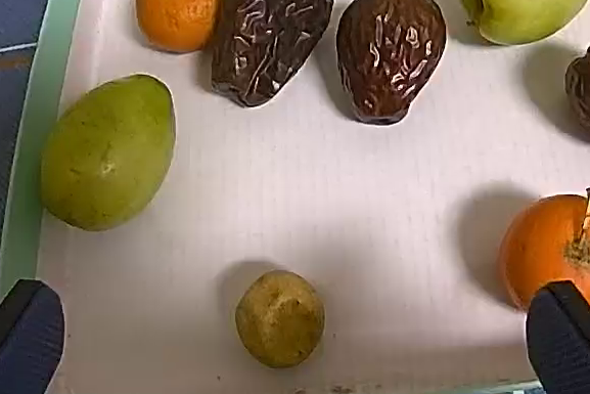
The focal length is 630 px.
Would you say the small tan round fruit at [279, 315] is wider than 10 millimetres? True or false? True
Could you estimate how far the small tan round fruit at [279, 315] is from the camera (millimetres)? 159 millimetres
